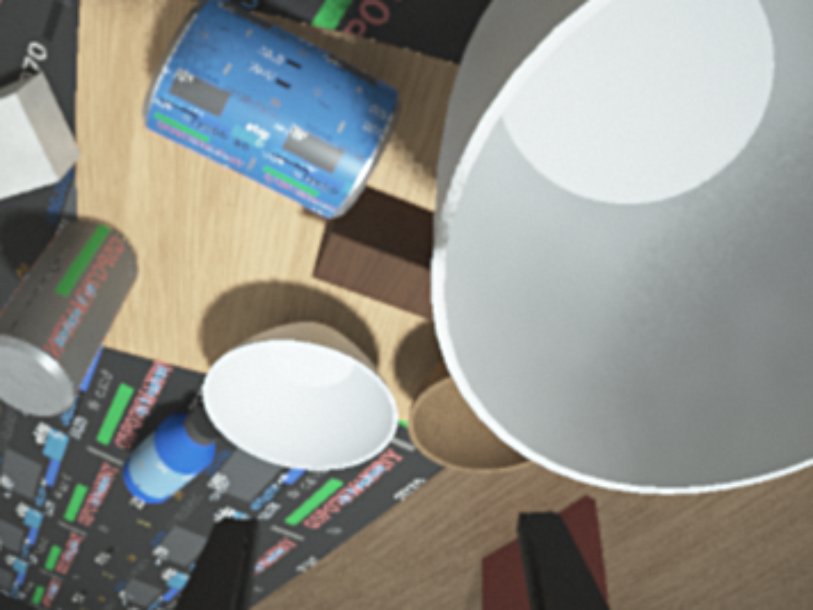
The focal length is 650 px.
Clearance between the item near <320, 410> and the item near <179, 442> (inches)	1.7
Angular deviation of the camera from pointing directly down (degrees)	41
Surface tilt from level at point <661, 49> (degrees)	0
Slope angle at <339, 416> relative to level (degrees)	55
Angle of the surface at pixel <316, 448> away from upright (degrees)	27
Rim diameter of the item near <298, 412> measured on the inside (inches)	5.0
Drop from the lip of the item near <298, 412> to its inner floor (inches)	2.1
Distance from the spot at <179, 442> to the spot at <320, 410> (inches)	4.7
